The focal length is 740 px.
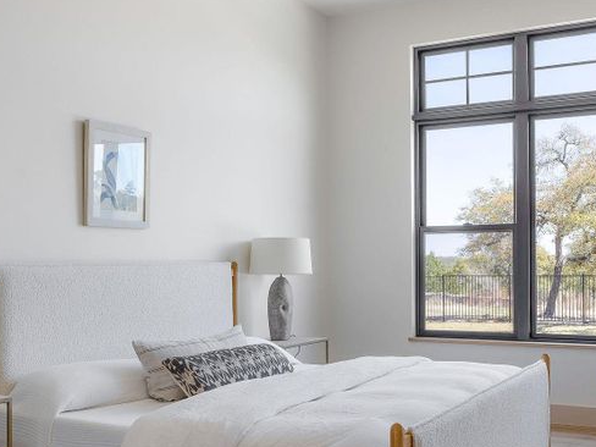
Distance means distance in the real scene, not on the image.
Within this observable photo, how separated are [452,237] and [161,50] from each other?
2615 mm

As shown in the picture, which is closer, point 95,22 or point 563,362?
point 95,22

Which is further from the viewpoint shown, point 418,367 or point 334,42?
point 334,42

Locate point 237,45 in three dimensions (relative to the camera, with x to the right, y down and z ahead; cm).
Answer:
(-40, -119, 510)

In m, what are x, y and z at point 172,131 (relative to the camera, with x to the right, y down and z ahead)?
(-0.74, -0.54, 4.50)

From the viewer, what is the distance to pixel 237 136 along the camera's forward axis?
5071 millimetres

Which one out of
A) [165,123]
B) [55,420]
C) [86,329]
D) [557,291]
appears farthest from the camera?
[557,291]

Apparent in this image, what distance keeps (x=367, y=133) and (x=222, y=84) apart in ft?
4.87

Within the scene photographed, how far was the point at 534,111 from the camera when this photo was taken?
5.38 metres

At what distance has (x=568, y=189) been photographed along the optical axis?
17.2ft

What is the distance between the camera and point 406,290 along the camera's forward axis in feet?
18.8

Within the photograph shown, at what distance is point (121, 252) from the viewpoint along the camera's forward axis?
4.12 m

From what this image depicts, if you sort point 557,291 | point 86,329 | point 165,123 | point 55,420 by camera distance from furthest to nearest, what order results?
1. point 557,291
2. point 165,123
3. point 86,329
4. point 55,420

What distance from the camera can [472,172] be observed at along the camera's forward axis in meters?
5.66

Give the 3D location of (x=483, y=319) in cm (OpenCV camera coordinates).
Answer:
(142, 73, 552)

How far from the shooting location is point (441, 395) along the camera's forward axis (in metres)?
2.99

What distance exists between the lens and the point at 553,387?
16.8ft

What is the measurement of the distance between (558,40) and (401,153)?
1.43 m

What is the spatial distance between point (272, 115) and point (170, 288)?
5.80 feet

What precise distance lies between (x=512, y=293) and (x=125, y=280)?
2910 mm

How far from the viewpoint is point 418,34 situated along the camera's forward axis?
227 inches

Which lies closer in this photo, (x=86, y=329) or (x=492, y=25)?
(x=86, y=329)

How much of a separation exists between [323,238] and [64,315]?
2.78m
